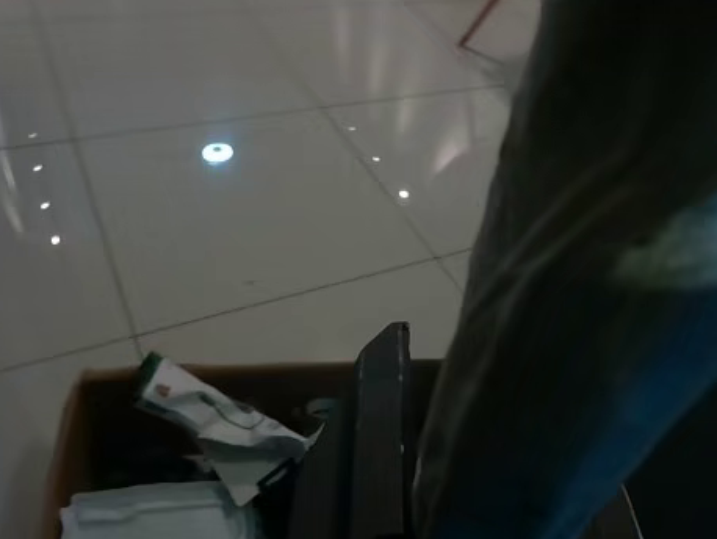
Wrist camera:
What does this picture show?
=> It shows an open box with white packaging in it on a glossy tiled floor, beside what appears to be a person's clothed leg.
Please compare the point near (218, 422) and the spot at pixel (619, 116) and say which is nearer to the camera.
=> The spot at pixel (619, 116).
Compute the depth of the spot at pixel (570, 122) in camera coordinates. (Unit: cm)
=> 4.8 centimeters.
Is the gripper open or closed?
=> It's not clear from this view whether the gripper is open or closed.
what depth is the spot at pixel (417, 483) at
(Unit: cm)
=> 6.4 centimeters.
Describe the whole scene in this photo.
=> A dim view looks down on a shiny, pale tiled floor that reflects several bright lights. At the bottom is an open brown-edged box holding crumpled white packaging and another white item, with a dark, angular object in front of it. On the right, what looks like a person's trouser leg, dark with a blue area, fills much of the view.
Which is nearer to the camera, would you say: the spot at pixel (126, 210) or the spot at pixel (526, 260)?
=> The spot at pixel (526, 260).
